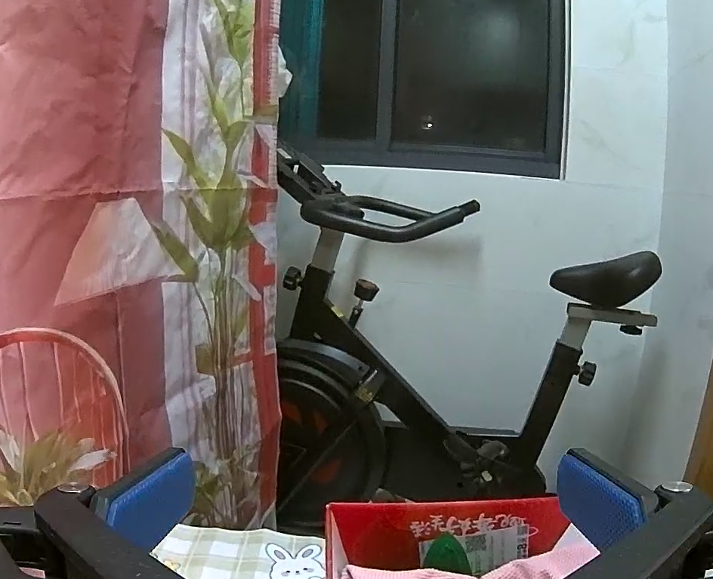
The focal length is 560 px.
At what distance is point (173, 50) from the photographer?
765mm

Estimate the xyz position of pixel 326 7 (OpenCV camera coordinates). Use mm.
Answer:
(-100, -893, 1630)

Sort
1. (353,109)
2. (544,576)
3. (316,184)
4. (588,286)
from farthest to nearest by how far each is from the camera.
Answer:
(353,109), (316,184), (588,286), (544,576)

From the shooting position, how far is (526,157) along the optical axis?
4.870ft

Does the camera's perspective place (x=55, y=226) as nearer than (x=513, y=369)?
Yes

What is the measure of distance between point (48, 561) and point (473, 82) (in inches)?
63.39

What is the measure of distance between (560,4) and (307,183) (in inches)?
34.58

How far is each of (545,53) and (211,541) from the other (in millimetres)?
1449

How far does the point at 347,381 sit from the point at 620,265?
0.653 meters

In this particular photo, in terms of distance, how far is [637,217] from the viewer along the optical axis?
1327 millimetres

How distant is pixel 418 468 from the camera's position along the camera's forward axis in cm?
132.4

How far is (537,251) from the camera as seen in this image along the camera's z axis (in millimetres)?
1418

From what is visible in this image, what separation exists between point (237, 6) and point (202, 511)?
3.019 ft

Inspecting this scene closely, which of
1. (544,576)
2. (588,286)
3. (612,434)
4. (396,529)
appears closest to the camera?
(544,576)

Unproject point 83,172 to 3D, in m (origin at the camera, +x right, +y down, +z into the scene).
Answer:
(-0.332, -0.145, 0.623)

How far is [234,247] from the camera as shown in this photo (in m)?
1.017

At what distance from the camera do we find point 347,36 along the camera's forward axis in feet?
5.300

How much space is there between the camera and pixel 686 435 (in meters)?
0.991

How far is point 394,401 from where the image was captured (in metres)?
1.291

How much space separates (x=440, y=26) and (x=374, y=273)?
74.9 cm

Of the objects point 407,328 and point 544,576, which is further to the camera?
point 407,328

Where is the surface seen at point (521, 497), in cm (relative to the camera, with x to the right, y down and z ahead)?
(39.2, 49.2, 124.3)

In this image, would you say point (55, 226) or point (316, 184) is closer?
point (55, 226)
